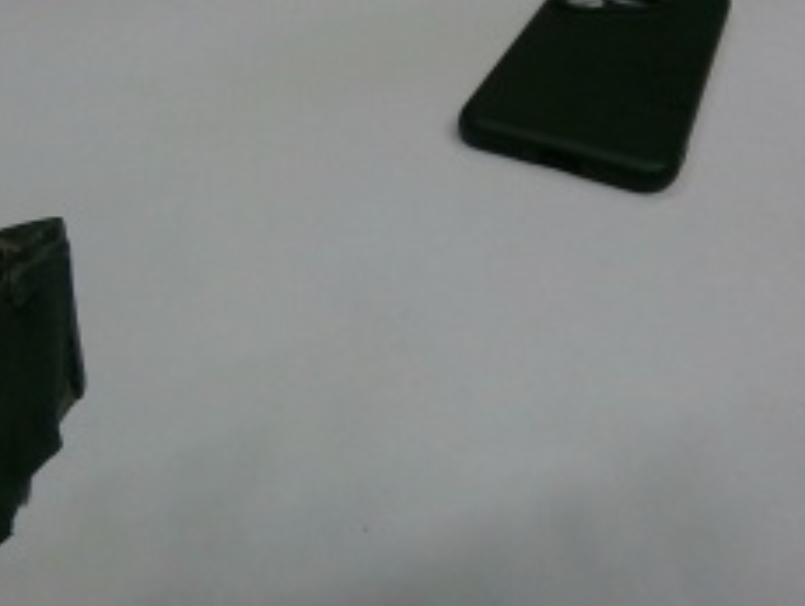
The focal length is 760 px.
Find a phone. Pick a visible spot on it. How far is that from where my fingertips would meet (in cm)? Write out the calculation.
Where the fingertips would meet: pixel (446, 275), depth ≈ 11.4 cm
Phone: pixel (586, 103), depth ≈ 27.4 cm
Ahead = object depth - fingertip depth = 27.4 - 11.4 = 16.0 cm
Right of the fingertips ≈ 6.4 cm
Down from the fingertips ≈ -5.2 cm
Total distance = sqrt(ahead^2 + right^2 + down^2) = sqrt(16.0^2 + 6.4^2 + (-5.2)^2) = 18.0 cm
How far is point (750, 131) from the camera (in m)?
0.281
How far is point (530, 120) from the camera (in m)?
0.266
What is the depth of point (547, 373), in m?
0.195
